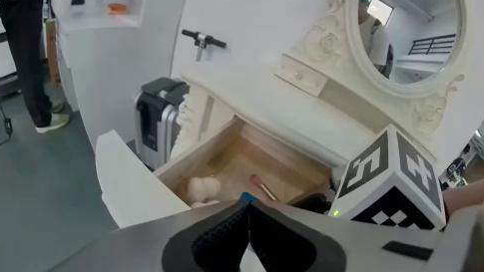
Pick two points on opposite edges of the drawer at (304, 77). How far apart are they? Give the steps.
Actual span ≈ 15.6 cm
Edges: (280, 65), (322, 87)
Apparent span = sqrt((322 - 280)^2 + (87 - 65)^2) = 47 px
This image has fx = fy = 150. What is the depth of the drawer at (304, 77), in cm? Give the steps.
Depth = focal length * actual span / apparent span = 150 * 15.6 / 47 = 49.8 cm
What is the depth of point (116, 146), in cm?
14.0
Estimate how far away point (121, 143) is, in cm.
14.6
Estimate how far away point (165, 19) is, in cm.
66.1
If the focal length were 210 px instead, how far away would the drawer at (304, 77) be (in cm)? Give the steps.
Depth = focal length * actual span / apparent span = 210 * 15.6 / 47 = 69.7 cm
